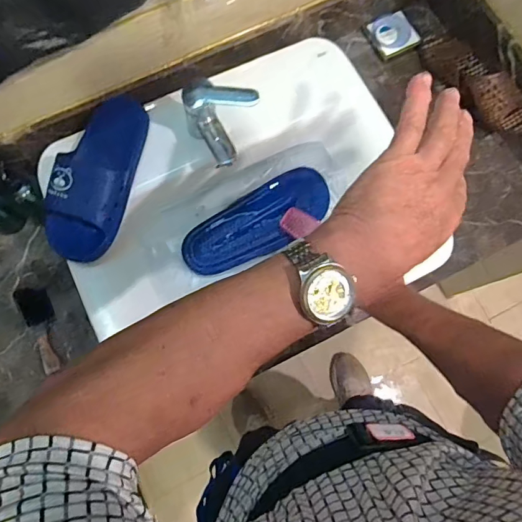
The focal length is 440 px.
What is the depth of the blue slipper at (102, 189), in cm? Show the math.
Opposite edges: (120, 95), (71, 261)
True span across the view ≈ 25.5 cm
Span in pixels = √((120 − 71)² + (261 − 95)²) = 173 px
Distance = focal length × true span / span in pixels = 440 × 25.5 / 173 = 64.9 cm
